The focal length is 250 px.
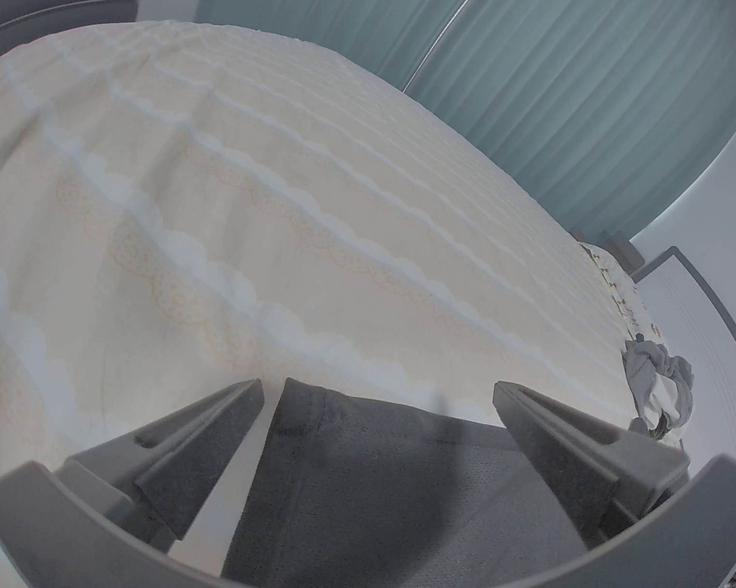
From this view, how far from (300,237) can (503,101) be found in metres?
1.429

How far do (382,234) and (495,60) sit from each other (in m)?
1.384

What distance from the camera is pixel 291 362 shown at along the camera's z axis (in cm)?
10.0

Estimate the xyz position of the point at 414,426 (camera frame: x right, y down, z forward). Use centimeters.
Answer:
(2.0, 5.9, 10.4)

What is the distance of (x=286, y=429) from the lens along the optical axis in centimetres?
8.1

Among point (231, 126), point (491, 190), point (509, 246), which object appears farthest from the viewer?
point (491, 190)

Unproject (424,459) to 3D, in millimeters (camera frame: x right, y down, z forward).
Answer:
(23, 72, 97)

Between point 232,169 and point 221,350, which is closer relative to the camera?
point 221,350

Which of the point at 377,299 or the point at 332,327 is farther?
the point at 377,299

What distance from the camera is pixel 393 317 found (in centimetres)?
14.2

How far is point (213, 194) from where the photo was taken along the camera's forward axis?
4.73 inches

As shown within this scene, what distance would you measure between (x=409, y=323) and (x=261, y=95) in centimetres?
28.2

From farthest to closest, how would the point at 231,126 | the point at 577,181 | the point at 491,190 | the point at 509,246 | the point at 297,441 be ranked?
the point at 577,181
the point at 491,190
the point at 509,246
the point at 231,126
the point at 297,441

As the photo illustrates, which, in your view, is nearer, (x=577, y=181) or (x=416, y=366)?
(x=416, y=366)

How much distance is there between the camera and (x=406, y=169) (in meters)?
0.281

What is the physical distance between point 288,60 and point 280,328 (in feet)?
1.806

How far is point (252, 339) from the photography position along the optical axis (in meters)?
0.097

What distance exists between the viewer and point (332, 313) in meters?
0.123

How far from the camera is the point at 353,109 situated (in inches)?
12.89

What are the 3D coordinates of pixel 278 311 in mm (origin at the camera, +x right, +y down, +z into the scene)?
(-40, 8, 109)

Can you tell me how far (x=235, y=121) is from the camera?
0.164 m

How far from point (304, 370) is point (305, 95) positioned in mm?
346

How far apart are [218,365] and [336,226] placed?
11.0 centimetres
